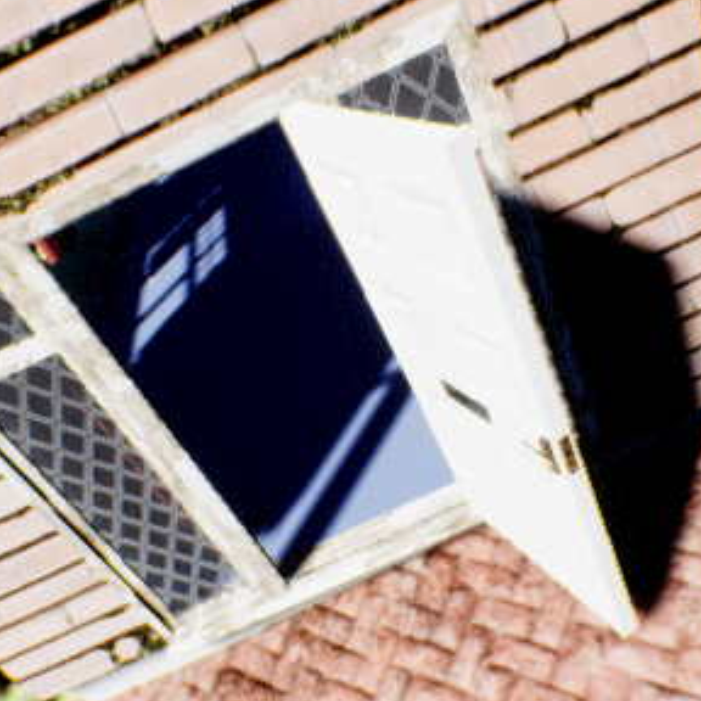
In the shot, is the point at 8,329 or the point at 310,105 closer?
the point at 310,105

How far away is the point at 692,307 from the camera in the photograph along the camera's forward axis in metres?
3.56

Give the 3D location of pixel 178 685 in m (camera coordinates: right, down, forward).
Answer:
(-0.96, 1.89, 4.27)

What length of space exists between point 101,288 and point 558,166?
6908mm

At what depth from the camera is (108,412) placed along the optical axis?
12.4ft

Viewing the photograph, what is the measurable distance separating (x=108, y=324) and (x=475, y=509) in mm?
5276

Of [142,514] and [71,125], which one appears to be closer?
[71,125]

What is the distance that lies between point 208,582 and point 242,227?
16.5 ft

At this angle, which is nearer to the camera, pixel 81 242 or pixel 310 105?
pixel 310 105

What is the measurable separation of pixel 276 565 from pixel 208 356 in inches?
111

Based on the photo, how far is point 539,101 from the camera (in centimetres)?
299

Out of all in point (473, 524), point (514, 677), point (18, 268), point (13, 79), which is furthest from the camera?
point (473, 524)

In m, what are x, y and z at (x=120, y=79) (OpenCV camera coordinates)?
(-0.77, -0.90, 2.74)

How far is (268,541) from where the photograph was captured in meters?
4.45

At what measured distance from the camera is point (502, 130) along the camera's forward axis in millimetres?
3010

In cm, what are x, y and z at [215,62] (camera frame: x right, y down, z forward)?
(-46, -97, 276)

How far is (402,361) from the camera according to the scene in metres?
3.42

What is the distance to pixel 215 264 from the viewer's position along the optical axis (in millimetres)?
8138

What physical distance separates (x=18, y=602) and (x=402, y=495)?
80.1 inches

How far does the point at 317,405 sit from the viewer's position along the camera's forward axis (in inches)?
210

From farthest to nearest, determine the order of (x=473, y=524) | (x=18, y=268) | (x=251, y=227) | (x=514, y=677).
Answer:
(x=251, y=227), (x=473, y=524), (x=514, y=677), (x=18, y=268)

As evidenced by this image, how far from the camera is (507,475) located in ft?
10.2

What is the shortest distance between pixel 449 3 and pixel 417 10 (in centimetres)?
11
